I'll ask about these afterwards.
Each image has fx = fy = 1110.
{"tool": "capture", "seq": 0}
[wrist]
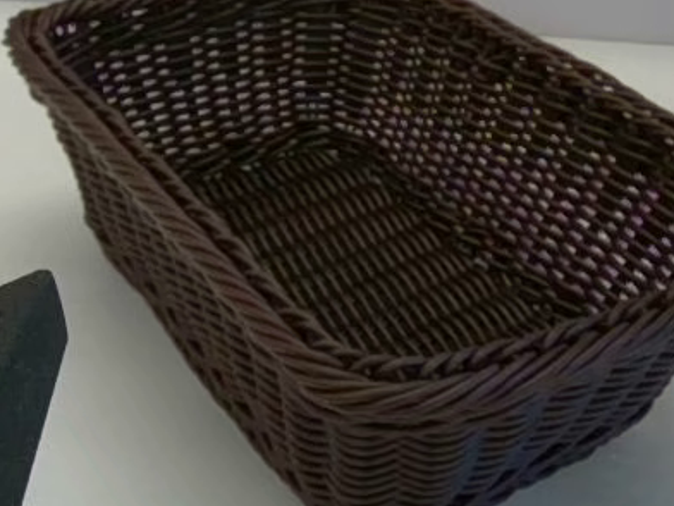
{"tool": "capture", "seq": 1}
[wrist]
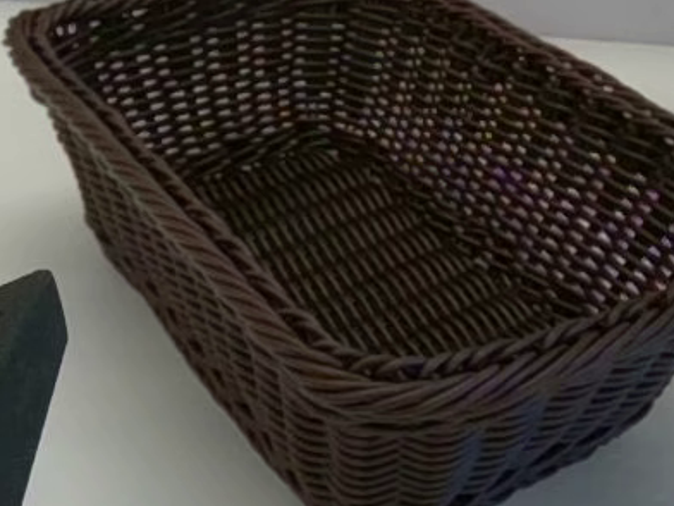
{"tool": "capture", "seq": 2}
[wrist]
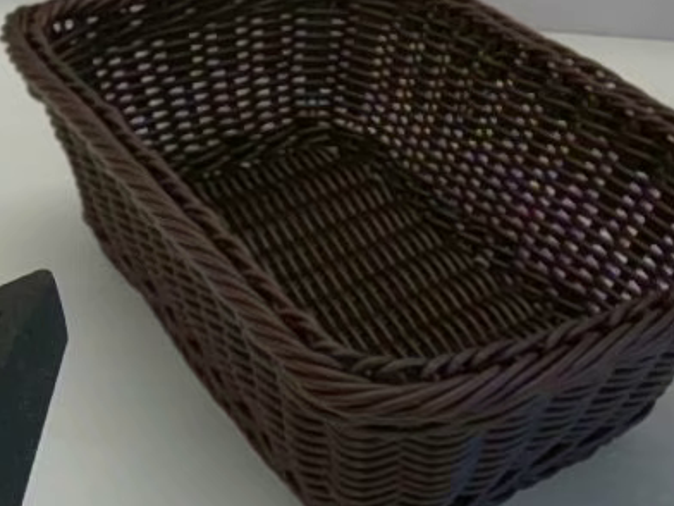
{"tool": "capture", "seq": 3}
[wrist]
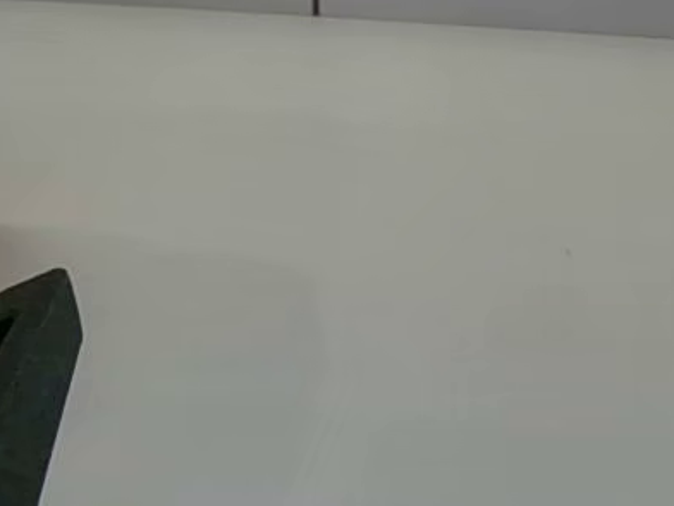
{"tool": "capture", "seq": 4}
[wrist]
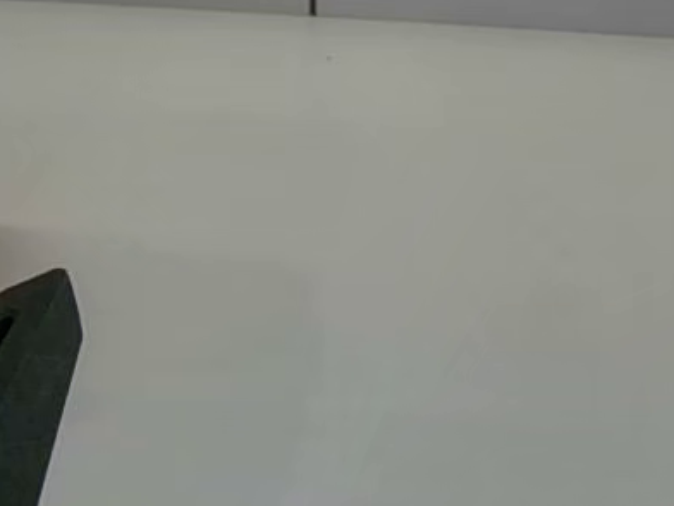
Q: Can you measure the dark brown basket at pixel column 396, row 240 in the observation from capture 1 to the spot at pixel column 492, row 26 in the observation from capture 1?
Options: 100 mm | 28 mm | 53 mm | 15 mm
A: 100 mm
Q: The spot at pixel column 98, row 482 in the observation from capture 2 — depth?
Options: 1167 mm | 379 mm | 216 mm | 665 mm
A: 379 mm
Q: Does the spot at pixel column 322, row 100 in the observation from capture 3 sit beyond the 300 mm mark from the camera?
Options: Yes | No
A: Yes
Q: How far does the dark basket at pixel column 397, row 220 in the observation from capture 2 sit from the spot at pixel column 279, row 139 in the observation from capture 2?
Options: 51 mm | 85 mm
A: 85 mm
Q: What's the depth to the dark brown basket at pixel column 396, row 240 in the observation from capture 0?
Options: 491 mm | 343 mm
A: 491 mm
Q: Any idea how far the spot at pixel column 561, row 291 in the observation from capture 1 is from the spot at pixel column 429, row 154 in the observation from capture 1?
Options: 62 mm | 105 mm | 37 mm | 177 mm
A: 105 mm
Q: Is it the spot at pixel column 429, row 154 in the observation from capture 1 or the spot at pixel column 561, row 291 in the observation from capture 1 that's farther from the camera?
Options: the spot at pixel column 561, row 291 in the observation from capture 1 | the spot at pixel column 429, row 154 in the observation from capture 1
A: the spot at pixel column 429, row 154 in the observation from capture 1
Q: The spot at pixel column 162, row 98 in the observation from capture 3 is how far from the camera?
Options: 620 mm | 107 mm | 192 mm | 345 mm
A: 620 mm
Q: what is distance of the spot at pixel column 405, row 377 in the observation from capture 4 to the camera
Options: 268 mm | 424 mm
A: 424 mm
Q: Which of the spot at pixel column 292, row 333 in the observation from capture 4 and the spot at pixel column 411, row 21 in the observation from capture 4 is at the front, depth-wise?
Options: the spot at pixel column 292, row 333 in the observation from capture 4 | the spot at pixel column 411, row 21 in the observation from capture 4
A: the spot at pixel column 292, row 333 in the observation from capture 4
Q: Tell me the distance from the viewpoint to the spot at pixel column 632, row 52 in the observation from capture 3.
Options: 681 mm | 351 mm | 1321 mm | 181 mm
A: 681 mm
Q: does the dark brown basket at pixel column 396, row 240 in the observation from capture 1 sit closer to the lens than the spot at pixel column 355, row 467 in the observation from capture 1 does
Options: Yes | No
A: No
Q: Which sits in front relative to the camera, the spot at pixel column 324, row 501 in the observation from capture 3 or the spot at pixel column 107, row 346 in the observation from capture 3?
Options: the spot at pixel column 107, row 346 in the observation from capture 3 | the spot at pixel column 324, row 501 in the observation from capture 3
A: the spot at pixel column 324, row 501 in the observation from capture 3
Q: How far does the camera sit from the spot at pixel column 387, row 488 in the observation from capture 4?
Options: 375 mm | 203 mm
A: 375 mm
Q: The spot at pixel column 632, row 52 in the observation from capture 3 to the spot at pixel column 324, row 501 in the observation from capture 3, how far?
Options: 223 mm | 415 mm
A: 415 mm
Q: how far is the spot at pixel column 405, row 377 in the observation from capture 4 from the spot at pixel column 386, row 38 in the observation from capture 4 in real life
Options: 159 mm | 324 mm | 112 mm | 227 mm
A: 324 mm
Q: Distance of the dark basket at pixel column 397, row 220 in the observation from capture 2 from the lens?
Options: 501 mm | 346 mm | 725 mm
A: 501 mm
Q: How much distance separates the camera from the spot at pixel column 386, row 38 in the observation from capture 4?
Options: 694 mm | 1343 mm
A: 694 mm
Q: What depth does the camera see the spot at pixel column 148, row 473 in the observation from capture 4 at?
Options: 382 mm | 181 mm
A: 382 mm
